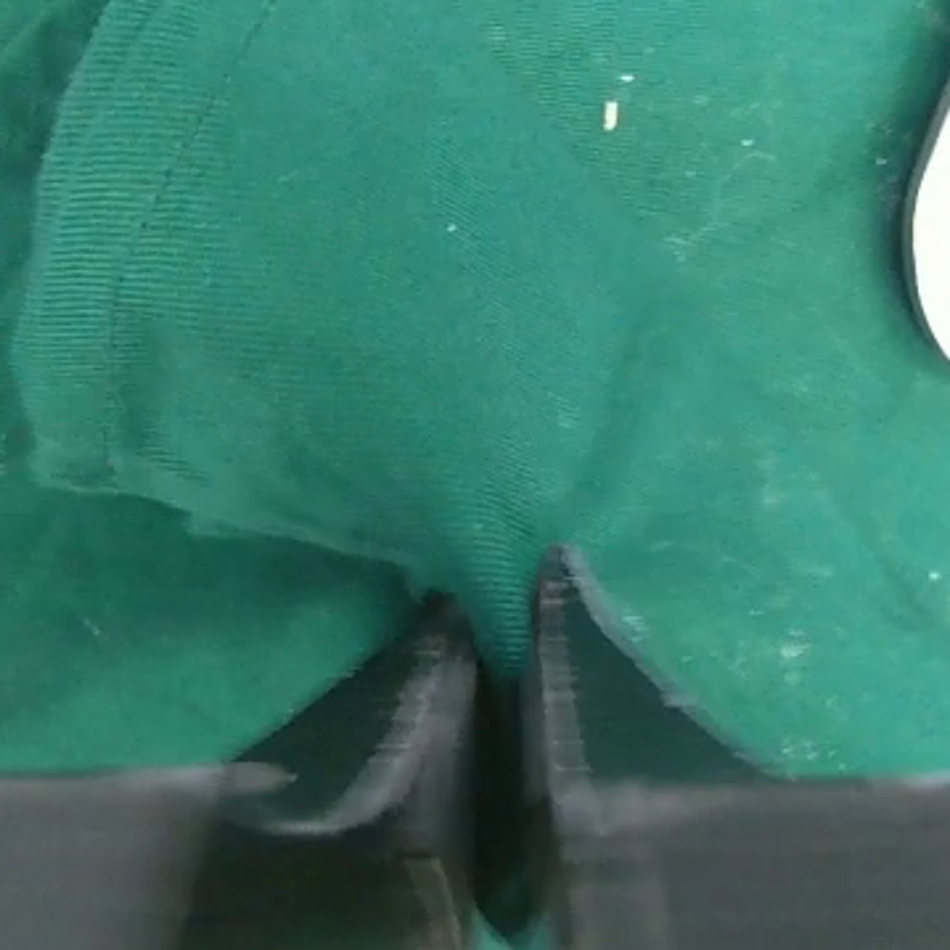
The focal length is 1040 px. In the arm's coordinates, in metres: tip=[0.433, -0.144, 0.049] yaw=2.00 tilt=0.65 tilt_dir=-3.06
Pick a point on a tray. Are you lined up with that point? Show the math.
Tray: at (946, 276)
Spot straight below the gripper: (504, 534)
Gap right in the picture ≈ 0.086 m
Gap up in the picture ≈ 0.035 m
Picture right, in the arm's axes = (cos(yaw), sin(yaw)) = (cos(2.00), sin(2.00)) = (-0.416, 0.909)
Picture up, in the arm's axes = (-sin(yaw), cos(yaw)) = (-0.909, -0.416)
Move = gap right · picture right + gap up · picture up = 0.086 · (-0.416, 0.909) + 0.035 · (-0.909, -0.416) = (-0.068, 0.064) m
Target = tip + move = (0.433, -0.144) + (-0.068, 0.064) = (0.365, -0.080) m
Distance to move = √((-0.068)² + 0.064²) = 0.093 m
Lined up (within 0.02 m)? 0.093 ≥ 0.02, so no
